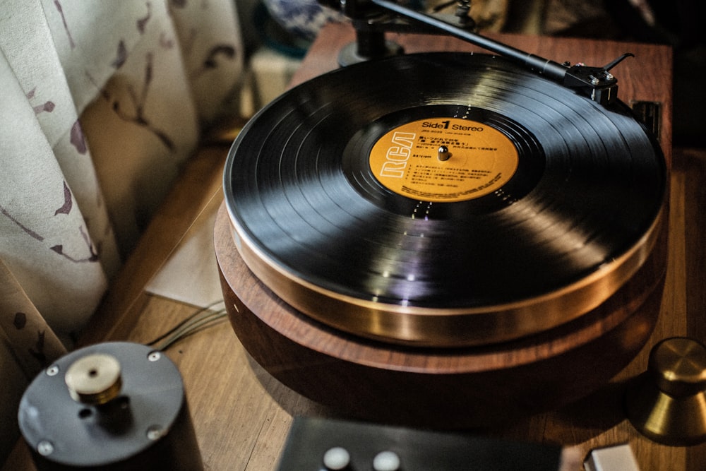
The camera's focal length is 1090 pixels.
Prompt: When you look at this photo, can you tell me which of the two, the orange record label or the wooden turntable plinth, is positioned farther away from the camera that took it?
Response: the orange record label

Prompt: Can you tell how far the brass platter rim is from the camera?
Response: approximately 26.0 in

Prompt: The brass center knob on disc at 94,379 — depth?
Response: approximately 23.3 in

